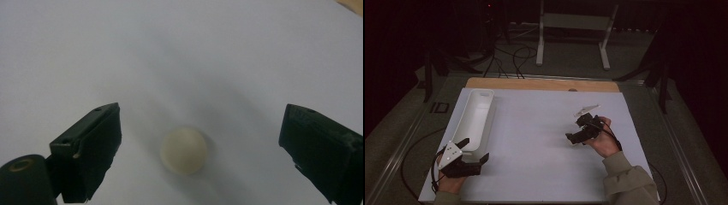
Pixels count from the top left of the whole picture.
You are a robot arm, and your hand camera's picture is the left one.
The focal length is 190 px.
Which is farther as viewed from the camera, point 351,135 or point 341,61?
point 341,61

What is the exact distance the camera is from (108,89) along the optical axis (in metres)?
0.197

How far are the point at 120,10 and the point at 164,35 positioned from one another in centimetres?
6.7

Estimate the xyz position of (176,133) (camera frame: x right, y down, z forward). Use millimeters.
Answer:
(-4, 31, 186)

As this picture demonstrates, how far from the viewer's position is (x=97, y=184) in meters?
0.070

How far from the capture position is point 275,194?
17.3 cm

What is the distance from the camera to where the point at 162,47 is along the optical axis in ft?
0.712

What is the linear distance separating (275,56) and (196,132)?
0.440ft

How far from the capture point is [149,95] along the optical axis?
0.197 metres

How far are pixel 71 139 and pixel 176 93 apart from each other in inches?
5.66

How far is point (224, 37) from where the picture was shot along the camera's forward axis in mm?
227

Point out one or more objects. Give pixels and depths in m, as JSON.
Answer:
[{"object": "cream ball", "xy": [184, 150], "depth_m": 0.181}]

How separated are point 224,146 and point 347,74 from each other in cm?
17.7

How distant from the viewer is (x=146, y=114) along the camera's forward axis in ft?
0.625

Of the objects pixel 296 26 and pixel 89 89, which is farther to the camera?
pixel 296 26

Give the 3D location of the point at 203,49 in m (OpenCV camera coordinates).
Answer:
(0.026, -0.062, 0.219)

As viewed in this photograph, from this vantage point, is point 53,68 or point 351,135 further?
point 53,68

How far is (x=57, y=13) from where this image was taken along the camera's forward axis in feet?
0.737
